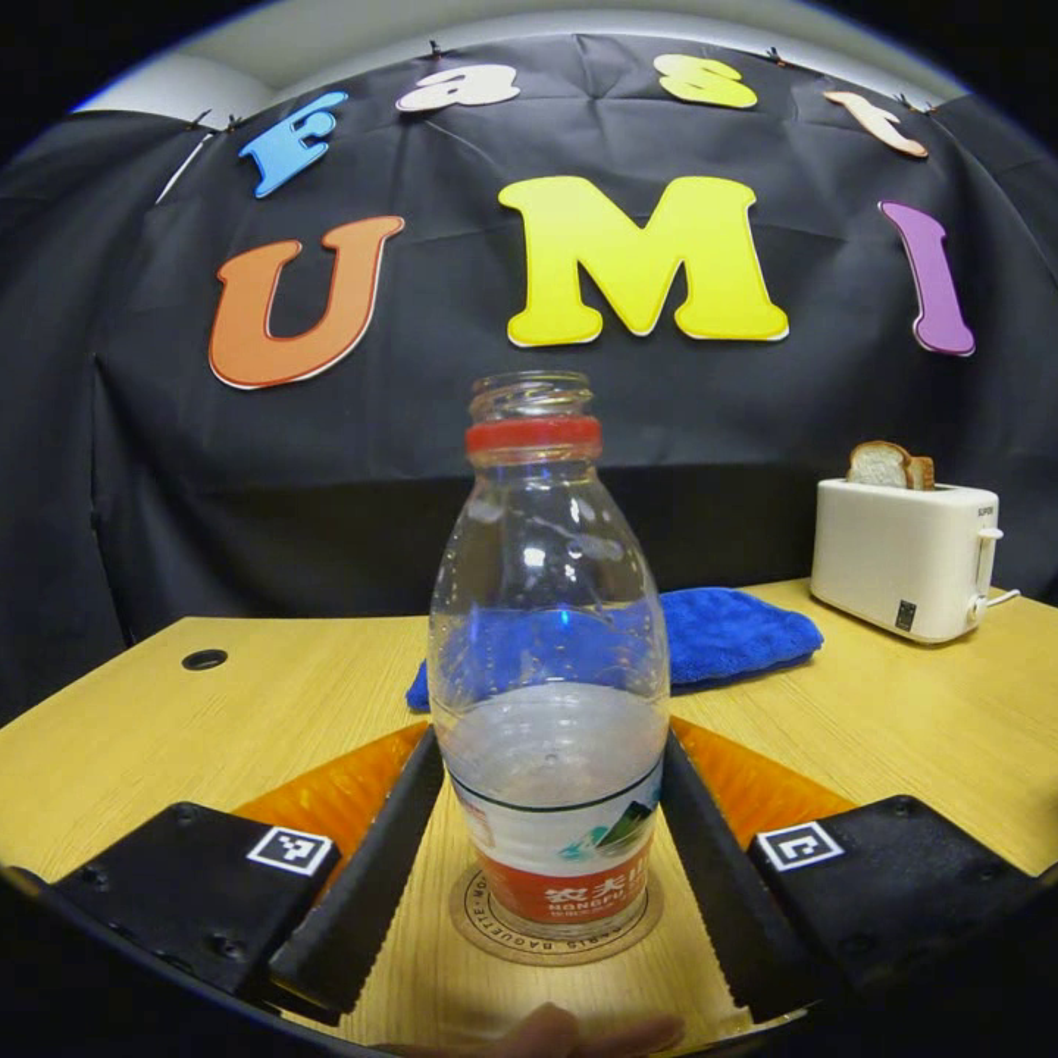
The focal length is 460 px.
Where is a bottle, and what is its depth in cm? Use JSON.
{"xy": [545, 659], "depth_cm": 9.4}
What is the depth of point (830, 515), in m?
0.450
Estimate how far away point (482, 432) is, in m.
0.100
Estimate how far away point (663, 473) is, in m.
0.493
